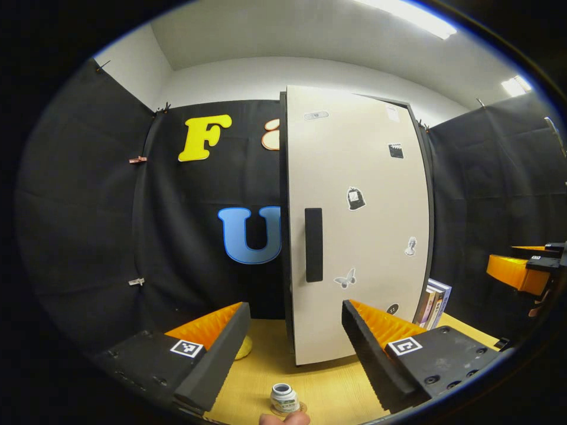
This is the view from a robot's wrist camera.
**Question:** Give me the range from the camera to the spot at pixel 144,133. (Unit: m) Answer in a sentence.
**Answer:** The spot at pixel 144,133 has a depth from the camera of 0.776 m.

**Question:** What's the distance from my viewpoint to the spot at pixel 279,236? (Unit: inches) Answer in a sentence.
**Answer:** In camera coordinates, the spot at pixel 279,236 has a depth of 32.6 in.

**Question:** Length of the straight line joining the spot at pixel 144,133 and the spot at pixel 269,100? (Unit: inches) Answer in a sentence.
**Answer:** Measured point to point, the spot at pixel 144,133 and the spot at pixel 269,100 are 30.2 in apart.

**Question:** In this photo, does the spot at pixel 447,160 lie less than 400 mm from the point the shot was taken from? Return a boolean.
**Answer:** False

